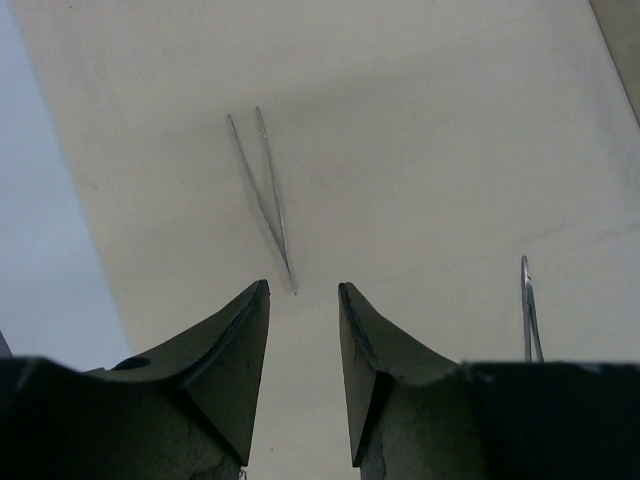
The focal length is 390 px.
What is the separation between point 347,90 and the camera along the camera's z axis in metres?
0.28

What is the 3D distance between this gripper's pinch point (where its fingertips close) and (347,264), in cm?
16.1

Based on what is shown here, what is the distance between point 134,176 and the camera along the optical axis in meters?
0.27

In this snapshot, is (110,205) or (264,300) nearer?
(264,300)

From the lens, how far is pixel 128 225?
0.917 feet

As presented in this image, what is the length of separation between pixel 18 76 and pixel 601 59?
408 millimetres

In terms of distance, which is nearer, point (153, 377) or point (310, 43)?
point (153, 377)

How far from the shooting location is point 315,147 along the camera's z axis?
283 mm

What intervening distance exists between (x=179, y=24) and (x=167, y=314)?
0.666 ft

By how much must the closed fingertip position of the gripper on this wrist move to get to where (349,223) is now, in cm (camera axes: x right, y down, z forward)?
(2.9, -3.3, 15.1)

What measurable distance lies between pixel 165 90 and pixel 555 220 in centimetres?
31.5

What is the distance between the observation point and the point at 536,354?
35.3 cm

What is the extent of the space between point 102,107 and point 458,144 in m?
0.25

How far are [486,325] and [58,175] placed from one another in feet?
1.15

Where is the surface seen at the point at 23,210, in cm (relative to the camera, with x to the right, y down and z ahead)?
(-20.3, -2.4, 26.8)

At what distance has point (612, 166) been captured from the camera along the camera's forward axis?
316 mm

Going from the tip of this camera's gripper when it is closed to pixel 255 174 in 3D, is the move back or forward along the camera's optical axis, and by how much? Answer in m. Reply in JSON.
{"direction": "forward", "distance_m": 0.133}

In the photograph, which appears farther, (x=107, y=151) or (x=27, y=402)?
(x=107, y=151)

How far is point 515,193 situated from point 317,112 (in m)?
0.17

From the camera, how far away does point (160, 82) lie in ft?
0.85

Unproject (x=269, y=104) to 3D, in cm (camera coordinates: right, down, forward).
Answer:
(-3.4, -9.7, 27.2)

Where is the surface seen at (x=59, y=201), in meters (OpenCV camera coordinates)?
(-0.179, -0.030, 0.270)

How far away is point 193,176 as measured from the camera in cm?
27.7

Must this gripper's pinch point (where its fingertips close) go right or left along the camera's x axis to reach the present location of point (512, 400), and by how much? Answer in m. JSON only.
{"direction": "right", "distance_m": 0.021}

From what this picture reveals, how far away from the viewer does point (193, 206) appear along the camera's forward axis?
0.925 feet

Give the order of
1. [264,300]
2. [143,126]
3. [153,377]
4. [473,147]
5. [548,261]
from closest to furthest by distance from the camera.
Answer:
[153,377] < [264,300] < [143,126] < [473,147] < [548,261]

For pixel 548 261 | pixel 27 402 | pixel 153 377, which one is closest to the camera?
pixel 27 402
